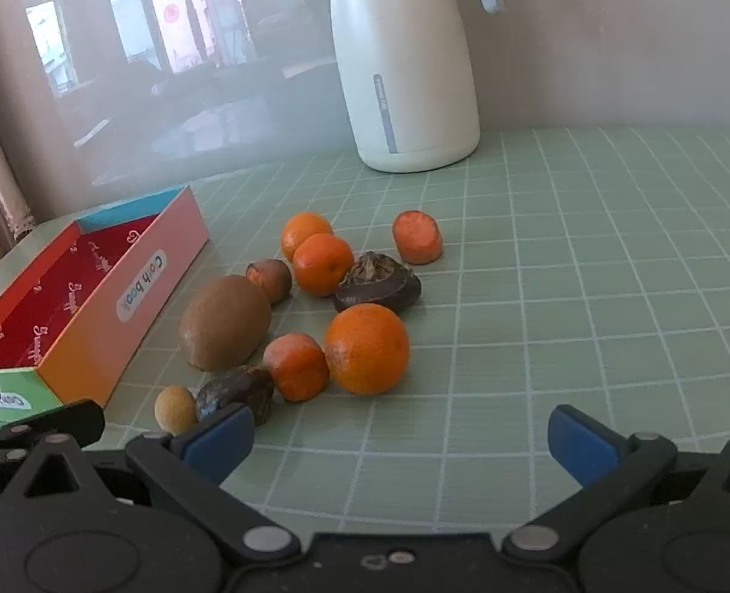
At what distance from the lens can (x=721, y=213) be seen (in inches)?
10.05

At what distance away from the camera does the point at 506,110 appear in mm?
462

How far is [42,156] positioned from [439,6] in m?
0.739

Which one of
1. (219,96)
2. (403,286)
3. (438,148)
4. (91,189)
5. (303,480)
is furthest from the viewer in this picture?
(91,189)

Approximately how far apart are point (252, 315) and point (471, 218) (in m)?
0.176

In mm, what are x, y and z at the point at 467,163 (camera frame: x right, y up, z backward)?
(94, 124, -404)

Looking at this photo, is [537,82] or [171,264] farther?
[537,82]

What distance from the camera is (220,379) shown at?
197 mm

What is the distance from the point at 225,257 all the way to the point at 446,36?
0.883ft

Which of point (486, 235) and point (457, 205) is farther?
point (457, 205)

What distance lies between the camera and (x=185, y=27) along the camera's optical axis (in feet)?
1.574

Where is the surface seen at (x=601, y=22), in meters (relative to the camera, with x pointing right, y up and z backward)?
(0.244, 0.296, -0.370)

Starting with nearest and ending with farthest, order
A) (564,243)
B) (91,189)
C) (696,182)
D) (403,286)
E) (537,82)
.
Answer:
(403,286)
(564,243)
(696,182)
(537,82)
(91,189)

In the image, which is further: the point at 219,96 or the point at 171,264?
the point at 219,96

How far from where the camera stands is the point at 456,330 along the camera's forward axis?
0.772ft

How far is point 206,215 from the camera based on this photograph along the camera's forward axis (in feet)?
1.513

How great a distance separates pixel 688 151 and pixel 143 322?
0.501 meters

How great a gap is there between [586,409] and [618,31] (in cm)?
42.5

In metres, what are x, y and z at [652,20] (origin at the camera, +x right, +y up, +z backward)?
(0.302, 0.303, -0.349)

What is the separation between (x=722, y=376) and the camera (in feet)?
0.527

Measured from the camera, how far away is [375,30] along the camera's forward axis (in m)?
0.340

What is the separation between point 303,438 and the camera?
7.95 inches

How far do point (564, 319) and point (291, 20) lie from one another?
0.452 metres
